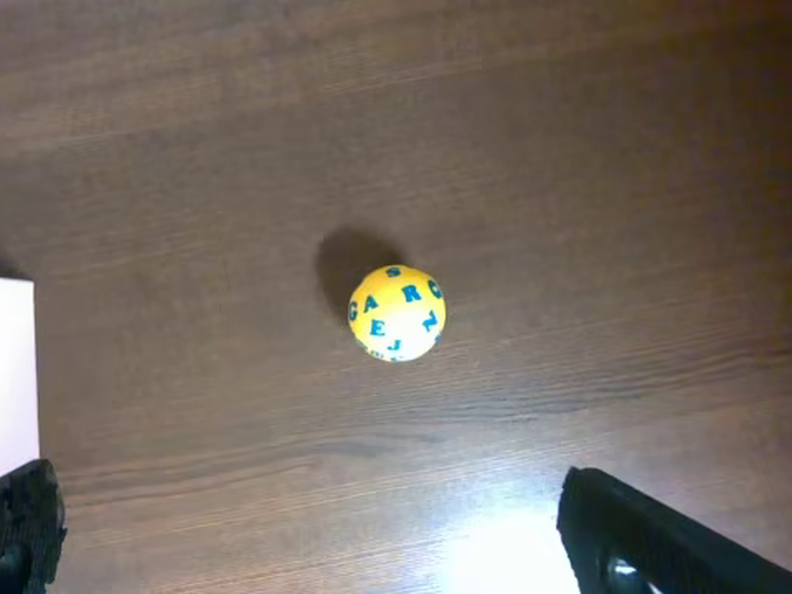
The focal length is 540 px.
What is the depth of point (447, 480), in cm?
40.4
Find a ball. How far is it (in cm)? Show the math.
Location: (398, 312)
Endpoints: (348, 313), (446, 313)
Span in pixels = 446 - 348 = 98 px
Real span ~ 6.4 cm
Distance = focal length * real span / span in pixels = 540 * 6.4 / 98 = 35.3 cm
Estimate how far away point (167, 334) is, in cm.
40.0
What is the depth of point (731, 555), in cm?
6.3
